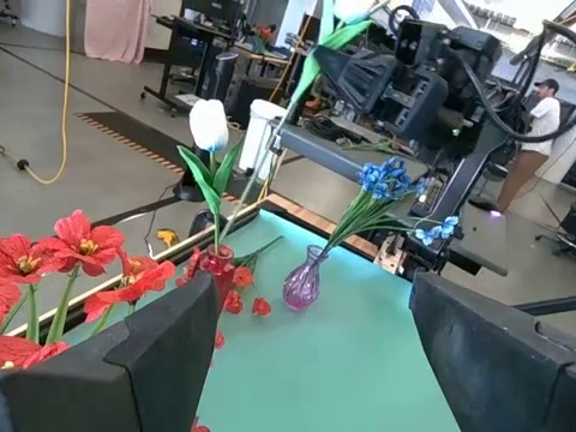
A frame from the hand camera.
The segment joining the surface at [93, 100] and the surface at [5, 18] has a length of 8.5 ft.
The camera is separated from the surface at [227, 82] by 8.1 ft.
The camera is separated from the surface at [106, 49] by 16.4 ft.
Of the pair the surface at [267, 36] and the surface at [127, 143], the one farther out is the surface at [267, 36].
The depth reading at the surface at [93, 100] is 12.2 ft.
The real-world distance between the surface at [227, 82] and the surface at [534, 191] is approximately 15.3 ft.
